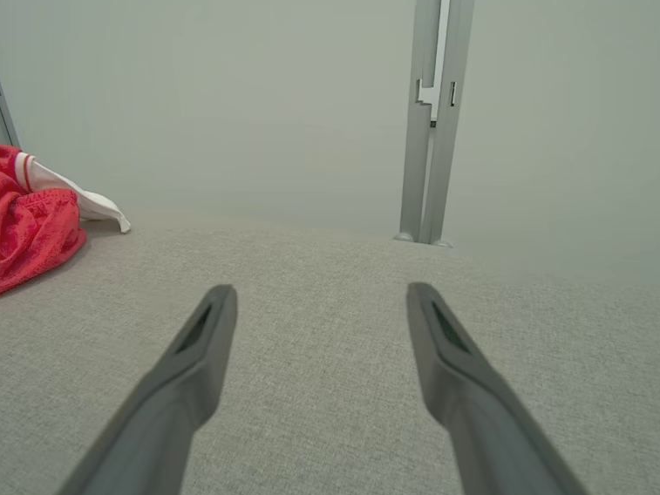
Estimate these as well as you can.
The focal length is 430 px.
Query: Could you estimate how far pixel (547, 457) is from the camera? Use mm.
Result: ~66 millimetres
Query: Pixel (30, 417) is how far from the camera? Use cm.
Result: ~25.5 centimetres
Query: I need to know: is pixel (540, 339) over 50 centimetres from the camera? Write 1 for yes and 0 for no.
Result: 0
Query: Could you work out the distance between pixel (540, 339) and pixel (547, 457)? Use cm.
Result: ~27.8 centimetres
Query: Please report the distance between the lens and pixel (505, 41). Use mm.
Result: ~624 millimetres
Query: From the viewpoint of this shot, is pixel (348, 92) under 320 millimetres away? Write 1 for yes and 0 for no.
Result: 0
